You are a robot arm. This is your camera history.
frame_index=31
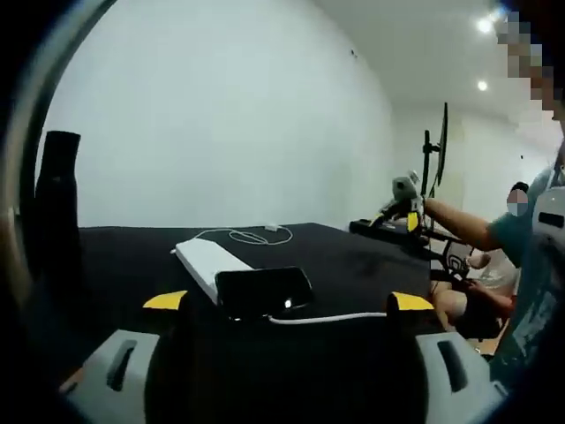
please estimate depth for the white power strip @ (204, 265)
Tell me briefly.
About 0.282m.
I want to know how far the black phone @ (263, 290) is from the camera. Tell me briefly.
The camera is 0.239m from the black phone @ (263, 290).
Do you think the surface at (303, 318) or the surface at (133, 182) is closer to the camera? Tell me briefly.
Pretty sure it's the surface at (303, 318).
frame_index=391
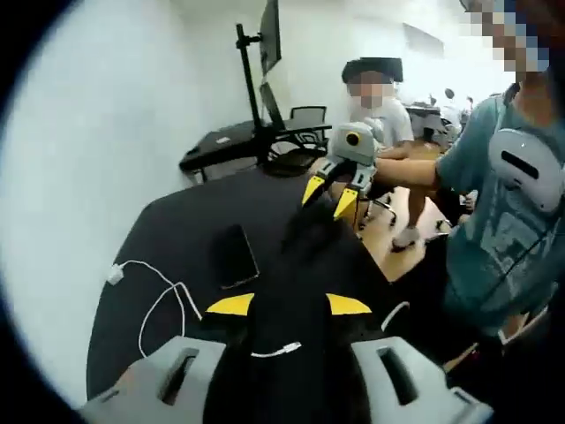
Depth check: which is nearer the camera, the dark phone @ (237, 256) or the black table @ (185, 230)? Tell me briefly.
Looks like the dark phone.
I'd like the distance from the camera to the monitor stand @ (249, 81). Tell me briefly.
The depth is 0.748m.
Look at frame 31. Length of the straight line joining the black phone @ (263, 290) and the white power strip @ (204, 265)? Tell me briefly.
Straight line: 0.115m.
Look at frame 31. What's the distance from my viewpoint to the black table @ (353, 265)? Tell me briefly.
Its depth is about 0.482m.
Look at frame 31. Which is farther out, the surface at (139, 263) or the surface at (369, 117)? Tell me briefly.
Probably the surface at (369, 117).
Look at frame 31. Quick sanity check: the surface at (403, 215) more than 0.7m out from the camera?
no
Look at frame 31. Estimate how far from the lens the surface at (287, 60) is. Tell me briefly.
I'd estimate 0.732m.
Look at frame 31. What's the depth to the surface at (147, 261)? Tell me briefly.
Roughly 0.290m.
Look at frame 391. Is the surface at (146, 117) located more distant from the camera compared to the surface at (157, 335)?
yes
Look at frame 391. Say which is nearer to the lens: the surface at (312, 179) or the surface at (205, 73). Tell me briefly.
The surface at (312, 179) sits closer.
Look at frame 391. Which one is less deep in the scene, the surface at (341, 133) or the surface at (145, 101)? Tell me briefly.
That's the surface at (341, 133).
